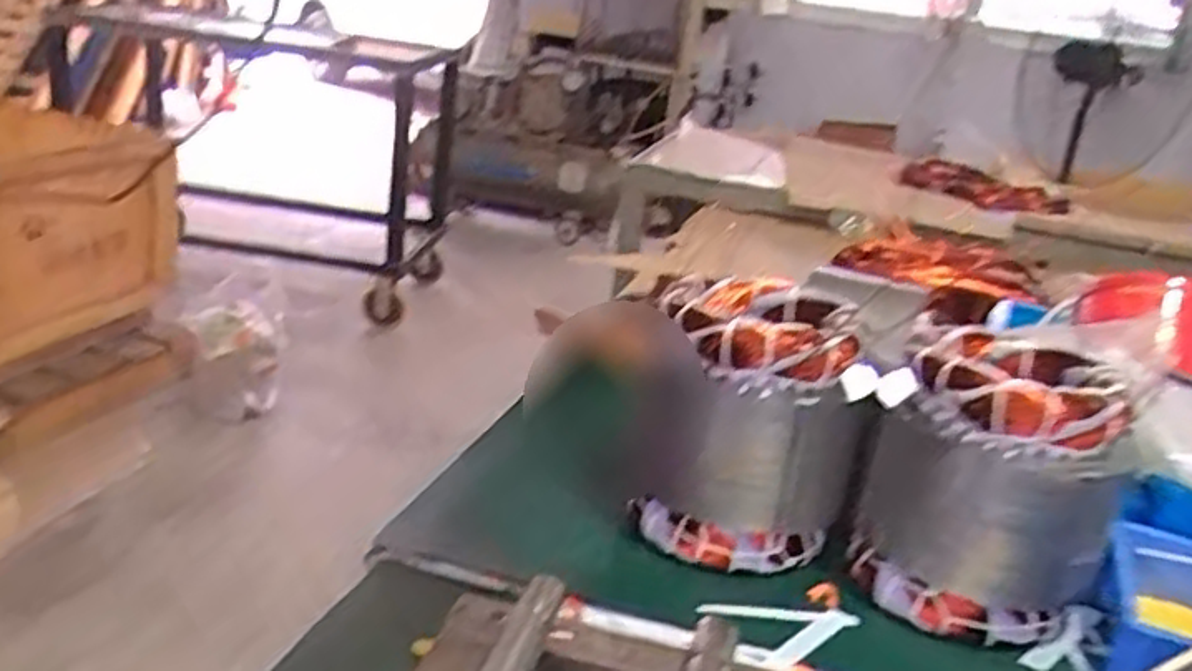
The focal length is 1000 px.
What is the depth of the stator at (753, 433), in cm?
67.7
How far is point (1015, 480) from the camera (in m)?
0.564
